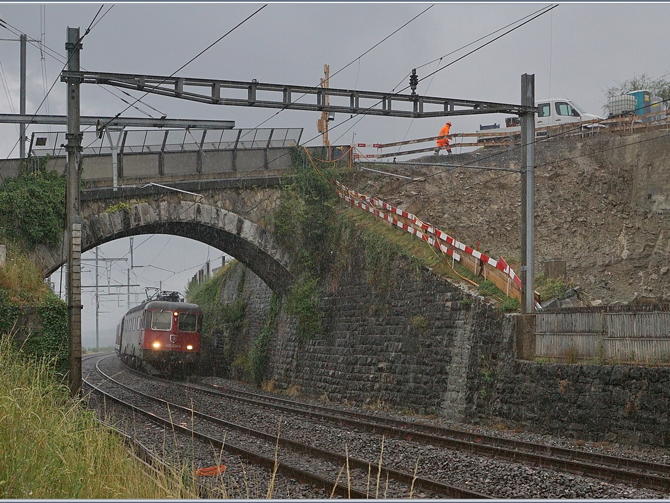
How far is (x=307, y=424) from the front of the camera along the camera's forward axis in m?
14.2

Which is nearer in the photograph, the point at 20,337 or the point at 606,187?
the point at 20,337

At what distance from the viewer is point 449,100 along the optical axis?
48.4ft

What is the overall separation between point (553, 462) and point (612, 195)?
17541mm

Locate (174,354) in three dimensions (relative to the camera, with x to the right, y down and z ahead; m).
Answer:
(-6.57, 4.20, 28.19)

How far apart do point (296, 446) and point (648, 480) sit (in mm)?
5347

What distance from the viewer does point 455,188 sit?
25732mm

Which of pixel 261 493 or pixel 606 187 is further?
pixel 606 187

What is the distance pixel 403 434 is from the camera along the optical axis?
1232 centimetres

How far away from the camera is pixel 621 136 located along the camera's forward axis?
25524 millimetres

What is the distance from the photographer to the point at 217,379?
98.7ft

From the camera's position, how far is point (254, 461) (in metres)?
10.3

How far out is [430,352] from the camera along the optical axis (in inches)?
644

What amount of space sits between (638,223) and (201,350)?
21267 millimetres

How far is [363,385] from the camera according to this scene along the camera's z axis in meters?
18.9

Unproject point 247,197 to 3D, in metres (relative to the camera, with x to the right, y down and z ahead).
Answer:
(-2.97, -1.82, 23.32)

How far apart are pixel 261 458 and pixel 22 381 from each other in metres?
3.91

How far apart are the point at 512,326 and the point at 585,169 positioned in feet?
45.1

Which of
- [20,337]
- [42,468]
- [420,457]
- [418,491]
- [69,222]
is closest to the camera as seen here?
[42,468]

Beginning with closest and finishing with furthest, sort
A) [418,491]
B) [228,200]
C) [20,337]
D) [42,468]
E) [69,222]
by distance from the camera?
[42,468] < [418,491] < [69,222] < [20,337] < [228,200]

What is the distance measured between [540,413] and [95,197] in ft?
47.4

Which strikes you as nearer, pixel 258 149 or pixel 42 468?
pixel 42 468

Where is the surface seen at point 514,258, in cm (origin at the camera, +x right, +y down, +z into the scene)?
(539, 21, 2077)
